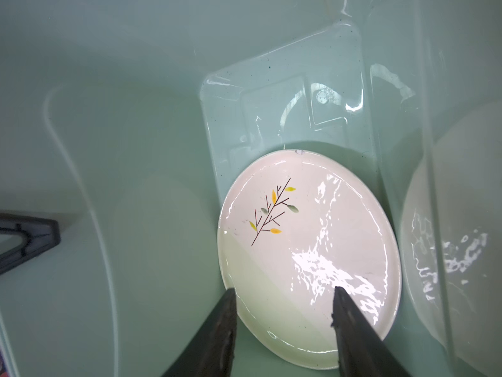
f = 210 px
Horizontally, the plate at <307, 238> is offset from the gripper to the right.
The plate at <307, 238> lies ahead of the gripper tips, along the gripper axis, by 12.1 cm.
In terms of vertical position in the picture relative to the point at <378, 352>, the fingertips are further up.
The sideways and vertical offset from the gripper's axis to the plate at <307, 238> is 2.7 cm right and 7.1 cm down.
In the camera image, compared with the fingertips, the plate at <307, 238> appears higher.
